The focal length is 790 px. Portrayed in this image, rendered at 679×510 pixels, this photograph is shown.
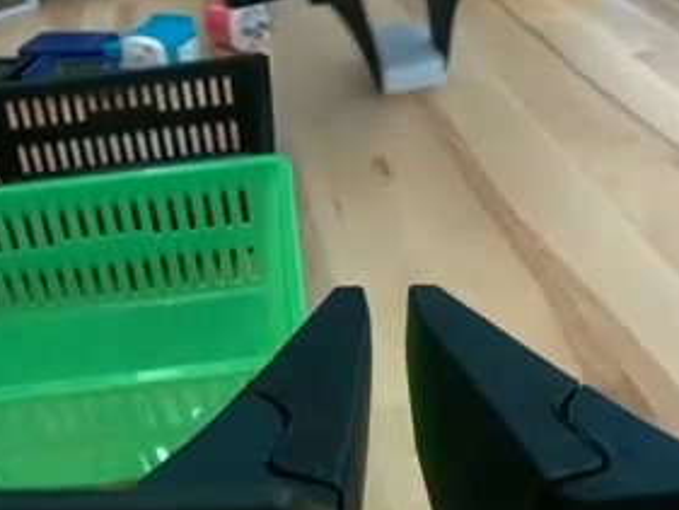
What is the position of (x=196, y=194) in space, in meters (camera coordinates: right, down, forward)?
(-0.055, -0.024, 0.301)

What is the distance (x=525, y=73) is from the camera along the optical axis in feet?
1.554

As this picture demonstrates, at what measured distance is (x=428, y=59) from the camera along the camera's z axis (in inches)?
17.91

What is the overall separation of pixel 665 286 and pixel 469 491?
25.9 cm

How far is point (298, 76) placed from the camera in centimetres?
49.6

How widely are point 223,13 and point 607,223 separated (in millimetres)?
301

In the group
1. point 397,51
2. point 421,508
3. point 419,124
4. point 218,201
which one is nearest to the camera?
point 421,508

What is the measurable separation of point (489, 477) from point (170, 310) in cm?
26.0

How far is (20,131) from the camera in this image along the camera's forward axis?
39.4cm

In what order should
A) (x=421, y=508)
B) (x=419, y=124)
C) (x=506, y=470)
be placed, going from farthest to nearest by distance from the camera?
(x=419, y=124) > (x=421, y=508) > (x=506, y=470)

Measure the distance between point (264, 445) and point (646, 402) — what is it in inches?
9.14

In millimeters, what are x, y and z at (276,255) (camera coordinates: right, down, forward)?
(-23, 0, 282)

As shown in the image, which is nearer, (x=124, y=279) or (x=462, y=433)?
(x=462, y=433)

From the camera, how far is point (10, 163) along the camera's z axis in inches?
15.71

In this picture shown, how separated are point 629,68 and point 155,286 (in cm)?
31.5

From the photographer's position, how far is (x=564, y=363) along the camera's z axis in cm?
28.4

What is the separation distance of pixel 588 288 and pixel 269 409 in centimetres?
26.5

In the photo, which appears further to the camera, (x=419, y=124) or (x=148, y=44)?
(x=148, y=44)

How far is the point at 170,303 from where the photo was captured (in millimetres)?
325

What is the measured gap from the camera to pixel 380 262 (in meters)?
0.337

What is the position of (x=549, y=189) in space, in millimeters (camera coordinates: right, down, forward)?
(99, -31, 371)

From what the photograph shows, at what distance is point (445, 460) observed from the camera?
8.8 centimetres

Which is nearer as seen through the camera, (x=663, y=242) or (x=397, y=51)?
(x=663, y=242)
